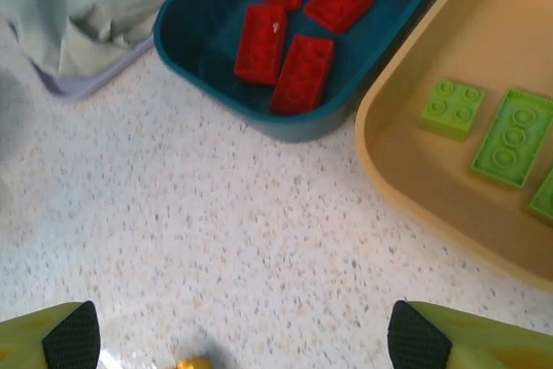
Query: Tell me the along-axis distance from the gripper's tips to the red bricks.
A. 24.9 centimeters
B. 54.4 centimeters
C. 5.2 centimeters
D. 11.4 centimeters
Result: A
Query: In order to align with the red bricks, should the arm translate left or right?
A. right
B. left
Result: A
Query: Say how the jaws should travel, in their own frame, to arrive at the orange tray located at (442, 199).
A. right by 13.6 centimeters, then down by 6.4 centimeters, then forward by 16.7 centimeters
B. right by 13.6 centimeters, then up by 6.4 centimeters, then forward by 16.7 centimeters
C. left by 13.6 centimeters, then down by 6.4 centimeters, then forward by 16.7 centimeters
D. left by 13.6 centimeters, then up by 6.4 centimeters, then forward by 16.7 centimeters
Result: A
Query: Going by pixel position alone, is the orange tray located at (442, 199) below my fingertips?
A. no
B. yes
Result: A
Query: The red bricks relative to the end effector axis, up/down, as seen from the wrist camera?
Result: Up by 0.8 centimeters
